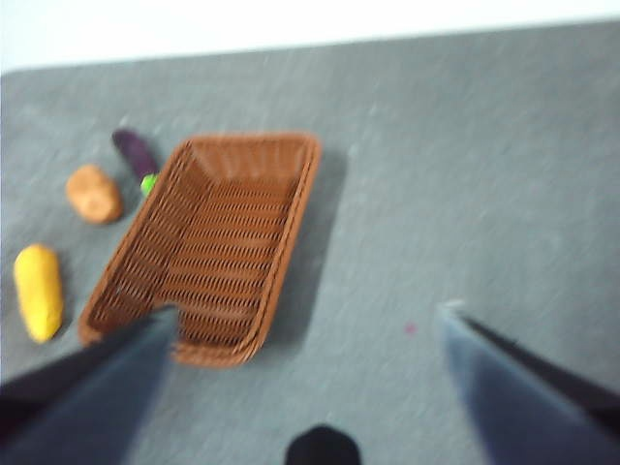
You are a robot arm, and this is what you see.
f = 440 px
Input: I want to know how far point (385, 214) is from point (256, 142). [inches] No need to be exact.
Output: 7 in
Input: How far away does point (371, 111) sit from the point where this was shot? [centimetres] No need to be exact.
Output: 61 cm
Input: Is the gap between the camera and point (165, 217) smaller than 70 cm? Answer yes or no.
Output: yes
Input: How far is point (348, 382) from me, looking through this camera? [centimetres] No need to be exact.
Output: 39 cm
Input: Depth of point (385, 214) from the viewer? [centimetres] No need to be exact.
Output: 50 cm
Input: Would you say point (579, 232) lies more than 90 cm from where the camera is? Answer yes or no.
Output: no
